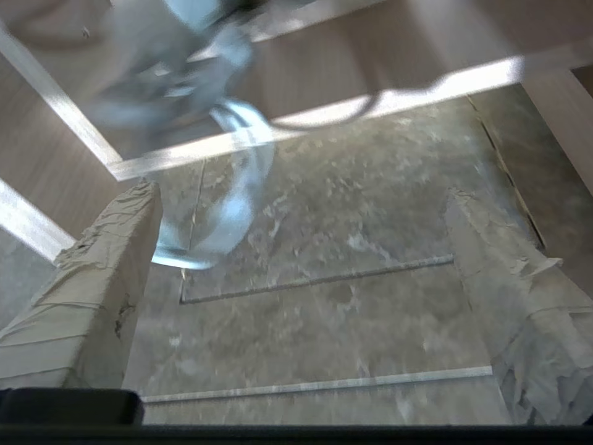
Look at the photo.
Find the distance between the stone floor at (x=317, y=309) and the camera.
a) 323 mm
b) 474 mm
a
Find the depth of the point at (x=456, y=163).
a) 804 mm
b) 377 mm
b
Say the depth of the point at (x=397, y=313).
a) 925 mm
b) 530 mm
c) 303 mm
c
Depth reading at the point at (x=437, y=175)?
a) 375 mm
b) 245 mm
a
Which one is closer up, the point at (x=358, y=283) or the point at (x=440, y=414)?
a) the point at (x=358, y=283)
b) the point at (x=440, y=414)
b
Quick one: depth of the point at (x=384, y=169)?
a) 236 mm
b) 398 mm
b
